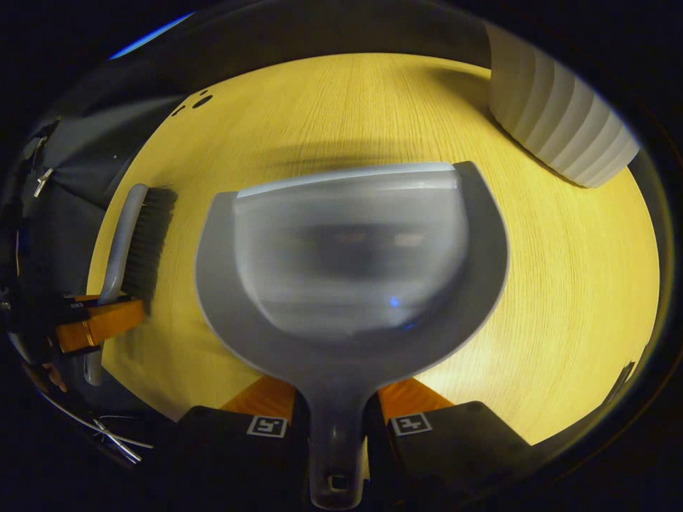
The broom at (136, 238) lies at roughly 6.7 inches from the camera.
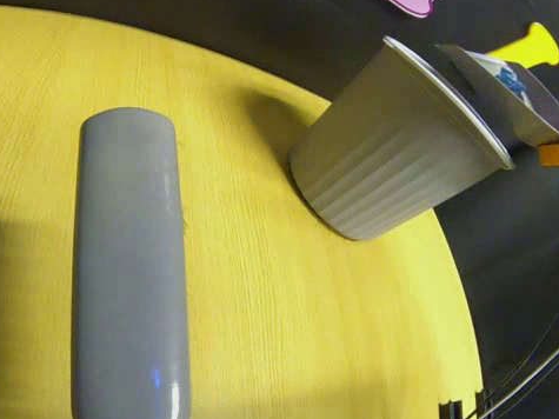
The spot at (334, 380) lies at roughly 14.0 inches from the camera.
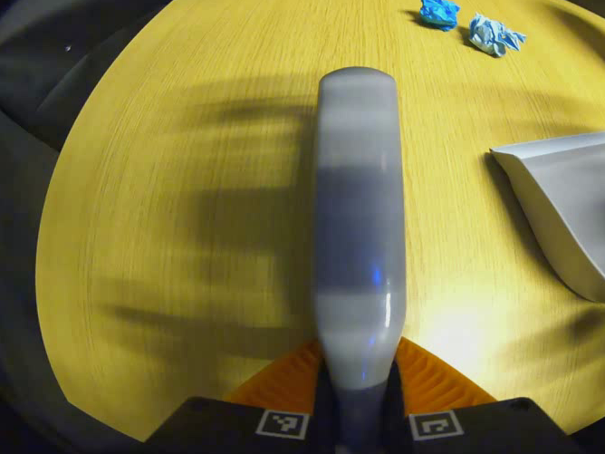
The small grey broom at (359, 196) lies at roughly 4.2 inches from the camera.
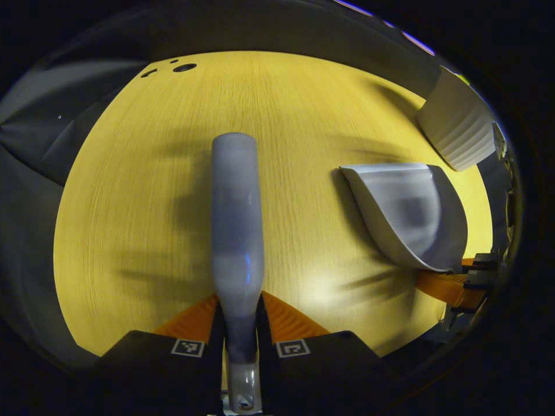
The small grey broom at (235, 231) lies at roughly 4.3 inches from the camera.
